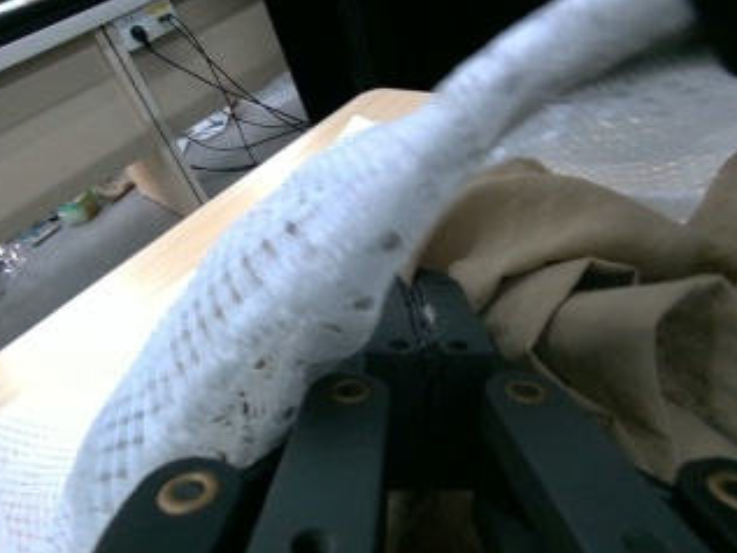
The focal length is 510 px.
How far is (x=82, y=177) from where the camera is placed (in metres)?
1.409

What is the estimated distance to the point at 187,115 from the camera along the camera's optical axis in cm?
151.3

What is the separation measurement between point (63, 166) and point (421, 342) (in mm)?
1560

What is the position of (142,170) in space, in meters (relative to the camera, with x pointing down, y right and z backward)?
(-0.386, -0.822, -1.829)

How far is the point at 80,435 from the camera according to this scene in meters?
0.296

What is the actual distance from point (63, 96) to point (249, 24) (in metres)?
0.566

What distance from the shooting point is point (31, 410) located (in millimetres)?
322

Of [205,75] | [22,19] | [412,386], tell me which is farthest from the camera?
[205,75]

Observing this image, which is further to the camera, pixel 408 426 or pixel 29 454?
pixel 29 454

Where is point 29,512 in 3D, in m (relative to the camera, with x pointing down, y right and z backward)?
(0.126, -0.181, -0.265)

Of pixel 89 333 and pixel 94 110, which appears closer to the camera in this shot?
pixel 89 333

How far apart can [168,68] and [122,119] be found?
19.6 centimetres

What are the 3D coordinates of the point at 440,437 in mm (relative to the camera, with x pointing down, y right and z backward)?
(26, 12, -81)

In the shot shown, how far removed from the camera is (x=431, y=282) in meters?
0.115

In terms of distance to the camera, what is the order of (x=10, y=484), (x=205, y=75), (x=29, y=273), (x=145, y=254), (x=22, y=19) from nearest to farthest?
(x=10, y=484) < (x=145, y=254) < (x=22, y=19) < (x=205, y=75) < (x=29, y=273)

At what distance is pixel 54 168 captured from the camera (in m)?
1.350

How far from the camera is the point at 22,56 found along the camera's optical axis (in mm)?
1142

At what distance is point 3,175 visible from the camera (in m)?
1.266

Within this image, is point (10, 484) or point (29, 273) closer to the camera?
point (10, 484)

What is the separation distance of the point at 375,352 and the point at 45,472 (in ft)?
0.950

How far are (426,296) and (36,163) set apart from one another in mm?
1529

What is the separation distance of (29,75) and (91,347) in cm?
121.5

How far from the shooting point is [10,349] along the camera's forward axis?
1.241 ft
